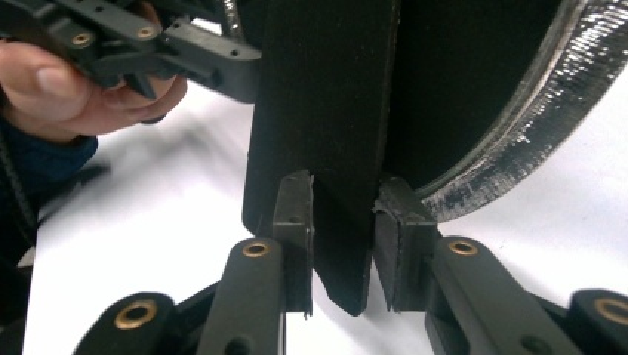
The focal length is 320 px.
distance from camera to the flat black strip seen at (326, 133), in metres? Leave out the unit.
0.094
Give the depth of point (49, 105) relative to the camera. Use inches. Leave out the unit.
6.2
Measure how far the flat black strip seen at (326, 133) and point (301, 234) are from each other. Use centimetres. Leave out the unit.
3.5
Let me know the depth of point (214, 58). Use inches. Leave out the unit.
4.9
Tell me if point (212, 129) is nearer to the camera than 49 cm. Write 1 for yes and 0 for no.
1
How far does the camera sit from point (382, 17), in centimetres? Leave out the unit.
8.0
